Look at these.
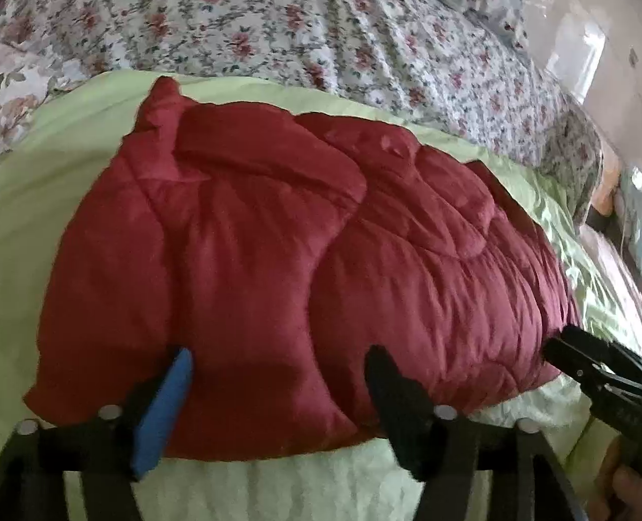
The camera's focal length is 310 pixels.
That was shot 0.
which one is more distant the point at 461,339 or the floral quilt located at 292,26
floral quilt located at 292,26
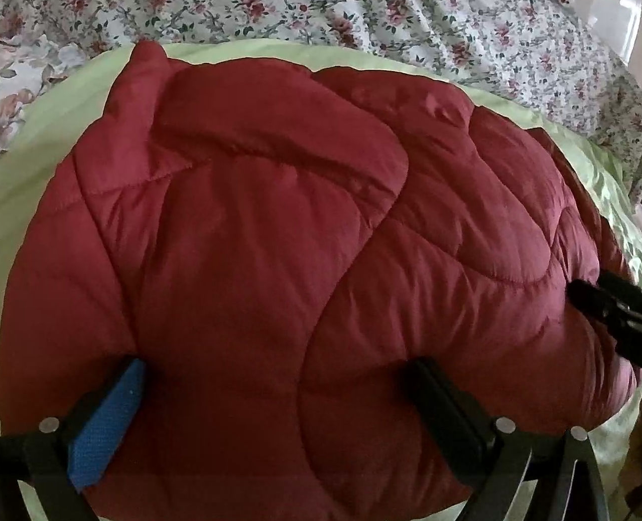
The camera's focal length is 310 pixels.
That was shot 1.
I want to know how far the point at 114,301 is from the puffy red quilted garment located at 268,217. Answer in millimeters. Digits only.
67
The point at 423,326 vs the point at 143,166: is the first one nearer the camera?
yep
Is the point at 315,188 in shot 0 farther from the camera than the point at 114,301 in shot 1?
yep
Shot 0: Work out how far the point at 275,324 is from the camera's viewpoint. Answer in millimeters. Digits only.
141
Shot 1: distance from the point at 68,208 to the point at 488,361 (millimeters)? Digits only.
190
